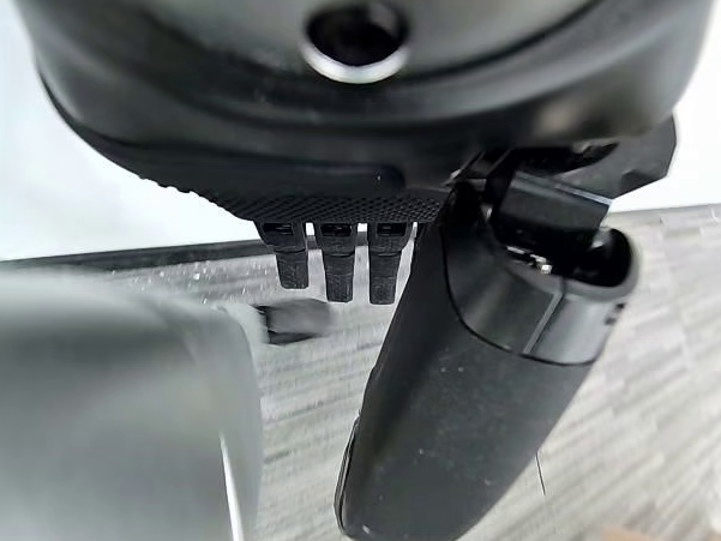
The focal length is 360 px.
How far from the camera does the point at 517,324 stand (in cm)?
6.5

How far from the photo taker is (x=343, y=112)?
5.6 cm

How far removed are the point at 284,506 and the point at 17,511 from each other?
1.883 feet

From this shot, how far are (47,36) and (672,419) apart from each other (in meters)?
1.515

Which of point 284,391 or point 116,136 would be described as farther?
point 284,391

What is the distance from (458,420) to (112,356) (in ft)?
0.289

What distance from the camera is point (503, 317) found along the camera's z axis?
66 millimetres

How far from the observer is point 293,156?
0.062 metres

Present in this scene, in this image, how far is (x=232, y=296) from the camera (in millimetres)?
579

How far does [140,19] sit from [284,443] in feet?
1.998

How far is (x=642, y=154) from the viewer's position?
0.220 ft

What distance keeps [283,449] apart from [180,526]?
531mm

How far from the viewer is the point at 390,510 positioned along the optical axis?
0.086 m

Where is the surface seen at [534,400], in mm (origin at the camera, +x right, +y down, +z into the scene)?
(34, 26, 70)

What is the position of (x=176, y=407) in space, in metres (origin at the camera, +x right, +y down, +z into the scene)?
(-0.049, 0.037, 0.097)

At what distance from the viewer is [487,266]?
6.7 cm

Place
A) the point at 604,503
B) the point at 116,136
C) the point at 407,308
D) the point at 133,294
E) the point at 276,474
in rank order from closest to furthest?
the point at 116,136, the point at 407,308, the point at 133,294, the point at 276,474, the point at 604,503

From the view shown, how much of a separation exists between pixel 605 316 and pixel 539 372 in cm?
1.5

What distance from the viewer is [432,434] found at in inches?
3.03

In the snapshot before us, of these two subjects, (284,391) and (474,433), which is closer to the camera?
(474,433)

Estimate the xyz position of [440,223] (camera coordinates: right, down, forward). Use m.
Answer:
(0.016, -0.009, 0.074)

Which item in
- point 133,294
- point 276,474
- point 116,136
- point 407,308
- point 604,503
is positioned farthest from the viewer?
point 604,503

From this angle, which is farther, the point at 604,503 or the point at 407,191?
the point at 604,503
